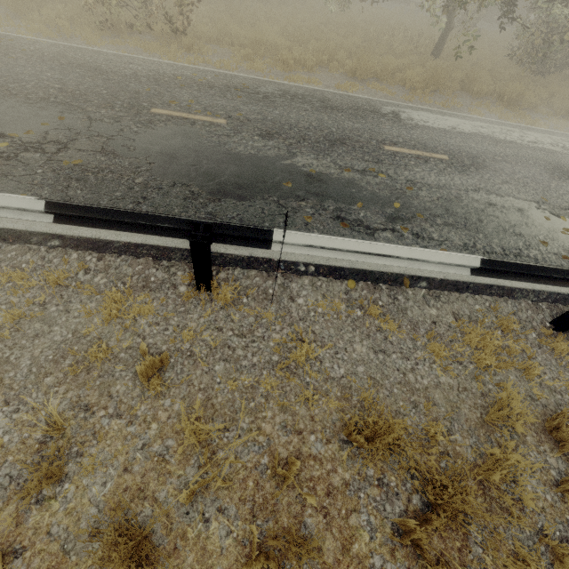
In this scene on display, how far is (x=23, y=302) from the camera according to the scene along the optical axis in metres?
3.21

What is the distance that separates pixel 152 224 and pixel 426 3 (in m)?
13.3

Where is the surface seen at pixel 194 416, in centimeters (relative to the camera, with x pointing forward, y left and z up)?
(237, 75, -110)

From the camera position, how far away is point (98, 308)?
3.30 m

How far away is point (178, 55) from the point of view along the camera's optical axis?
360 inches

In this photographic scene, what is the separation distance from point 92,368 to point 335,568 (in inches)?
111

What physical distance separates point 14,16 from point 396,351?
15081mm

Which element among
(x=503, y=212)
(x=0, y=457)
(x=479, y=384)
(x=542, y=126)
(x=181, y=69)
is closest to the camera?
(x=0, y=457)

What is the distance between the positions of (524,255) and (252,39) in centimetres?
1108

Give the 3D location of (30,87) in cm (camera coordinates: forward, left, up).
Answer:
(578, 515, 400)

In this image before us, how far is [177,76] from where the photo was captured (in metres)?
7.36

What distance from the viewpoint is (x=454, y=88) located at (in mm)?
10773

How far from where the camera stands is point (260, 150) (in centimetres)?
555

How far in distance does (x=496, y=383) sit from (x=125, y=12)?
15913 mm

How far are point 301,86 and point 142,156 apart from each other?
235 inches

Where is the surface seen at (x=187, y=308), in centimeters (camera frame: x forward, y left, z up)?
(346, 119, -30)

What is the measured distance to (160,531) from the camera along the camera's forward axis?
2.22m

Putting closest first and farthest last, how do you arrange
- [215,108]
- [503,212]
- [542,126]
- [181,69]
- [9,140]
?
[9,140] → [503,212] → [215,108] → [181,69] → [542,126]

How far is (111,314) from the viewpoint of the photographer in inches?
125

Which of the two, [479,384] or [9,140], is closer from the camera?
[479,384]

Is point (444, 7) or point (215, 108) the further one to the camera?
point (444, 7)

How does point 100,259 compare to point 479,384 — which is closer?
point 479,384

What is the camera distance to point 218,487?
2434mm
